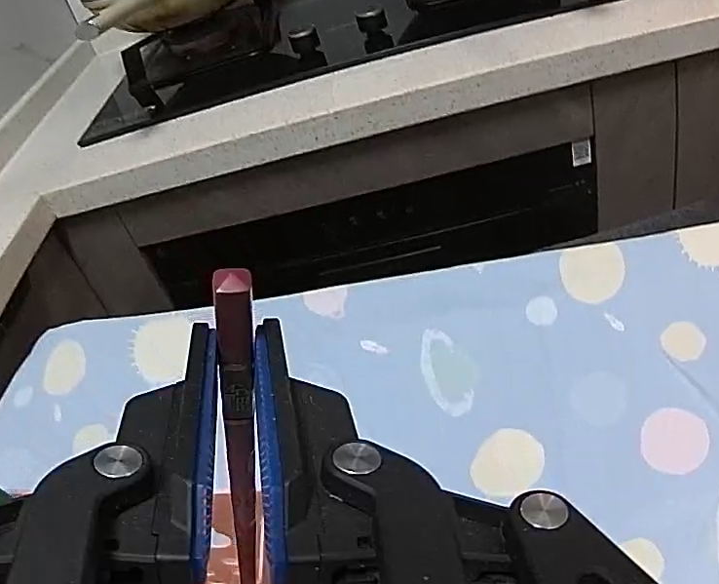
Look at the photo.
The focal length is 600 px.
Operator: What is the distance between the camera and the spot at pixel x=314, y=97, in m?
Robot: 0.653 metres.
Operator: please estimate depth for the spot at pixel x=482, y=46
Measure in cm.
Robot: 64.2 centimetres.
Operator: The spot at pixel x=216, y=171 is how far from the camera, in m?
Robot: 0.659 metres.
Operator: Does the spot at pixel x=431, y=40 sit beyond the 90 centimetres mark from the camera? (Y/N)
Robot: N.
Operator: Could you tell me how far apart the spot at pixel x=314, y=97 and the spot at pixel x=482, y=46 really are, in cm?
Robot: 20.5 centimetres.
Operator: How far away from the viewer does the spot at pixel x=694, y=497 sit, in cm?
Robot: 30.2 centimetres.
